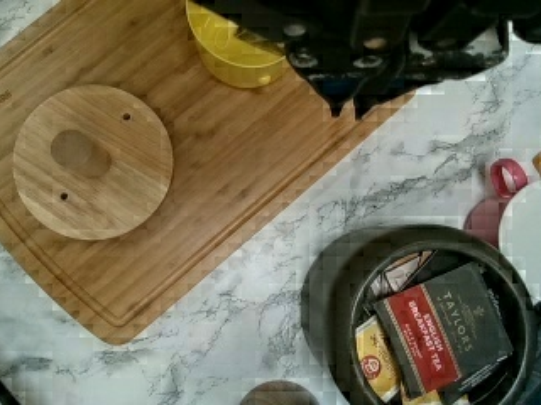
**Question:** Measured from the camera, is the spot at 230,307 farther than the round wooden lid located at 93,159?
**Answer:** yep

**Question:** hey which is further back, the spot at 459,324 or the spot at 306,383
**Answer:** the spot at 306,383

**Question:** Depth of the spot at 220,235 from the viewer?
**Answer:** 0.502 metres

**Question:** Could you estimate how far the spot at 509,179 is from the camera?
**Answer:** 0.510 metres

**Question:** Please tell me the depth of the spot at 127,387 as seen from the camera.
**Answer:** 0.500 metres

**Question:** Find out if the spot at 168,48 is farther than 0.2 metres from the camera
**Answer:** yep

